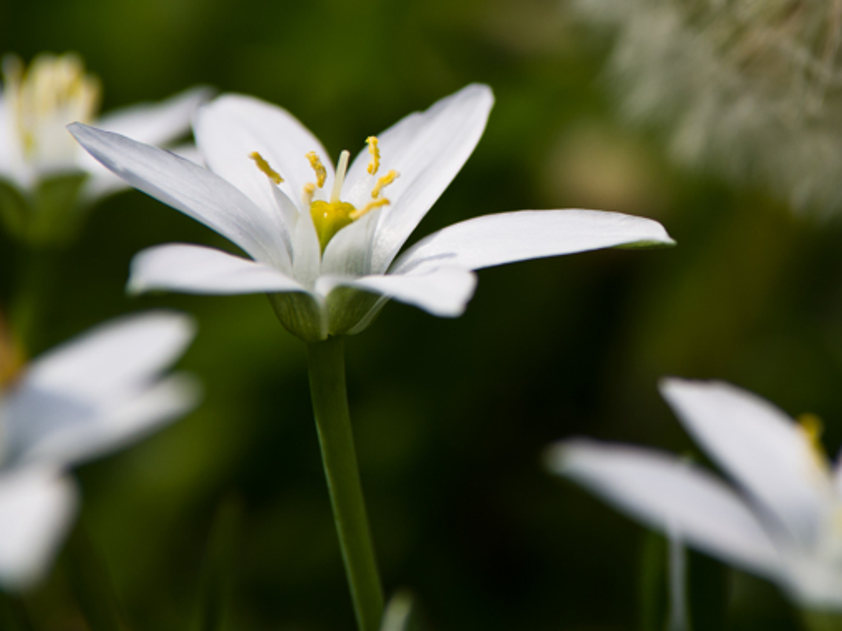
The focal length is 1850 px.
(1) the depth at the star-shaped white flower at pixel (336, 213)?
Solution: 10.8 cm
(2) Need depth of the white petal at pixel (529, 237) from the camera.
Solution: 10.3 cm
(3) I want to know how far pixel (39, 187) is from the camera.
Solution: 13.1 cm
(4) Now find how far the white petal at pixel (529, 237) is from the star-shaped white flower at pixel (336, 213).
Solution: 1.3 cm
